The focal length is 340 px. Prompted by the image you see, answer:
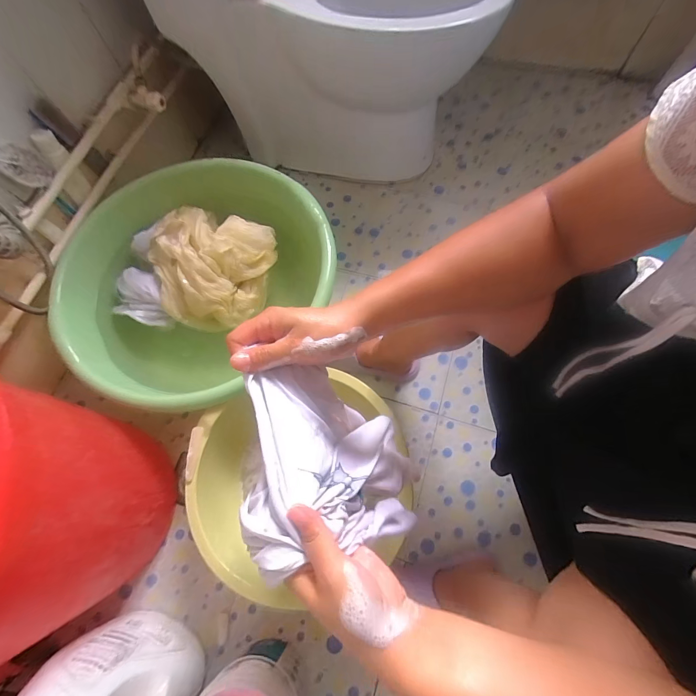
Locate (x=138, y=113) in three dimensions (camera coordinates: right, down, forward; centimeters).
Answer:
(-47.9, -53.6, 78.5)

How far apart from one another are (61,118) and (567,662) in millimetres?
1103

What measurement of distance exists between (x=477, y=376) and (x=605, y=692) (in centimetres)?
61.2

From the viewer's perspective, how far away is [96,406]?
2.737 ft

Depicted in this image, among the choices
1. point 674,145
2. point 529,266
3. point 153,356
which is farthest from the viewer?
point 153,356

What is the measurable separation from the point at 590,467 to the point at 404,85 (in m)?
0.80

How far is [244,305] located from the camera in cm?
73.3

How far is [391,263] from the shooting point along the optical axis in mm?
907

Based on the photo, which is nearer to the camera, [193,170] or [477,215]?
[193,170]

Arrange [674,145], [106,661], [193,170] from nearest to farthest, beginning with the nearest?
[674,145], [106,661], [193,170]

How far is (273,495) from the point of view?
0.26 meters

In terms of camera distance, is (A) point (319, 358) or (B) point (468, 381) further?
(B) point (468, 381)

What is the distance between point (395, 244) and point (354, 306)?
66.7cm

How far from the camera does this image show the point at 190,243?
2.501 ft

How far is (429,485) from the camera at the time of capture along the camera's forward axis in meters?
0.72

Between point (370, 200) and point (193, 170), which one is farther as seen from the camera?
point (370, 200)

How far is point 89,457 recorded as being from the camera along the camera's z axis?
49.8cm

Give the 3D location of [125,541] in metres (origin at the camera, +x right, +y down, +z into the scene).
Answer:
(-0.360, 0.314, 0.556)

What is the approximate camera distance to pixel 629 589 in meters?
0.35

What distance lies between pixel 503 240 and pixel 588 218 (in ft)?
0.20

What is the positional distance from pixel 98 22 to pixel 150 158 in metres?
0.40

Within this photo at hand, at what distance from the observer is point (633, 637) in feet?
0.87

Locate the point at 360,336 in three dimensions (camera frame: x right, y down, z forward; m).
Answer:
(0.011, -0.010, 0.306)
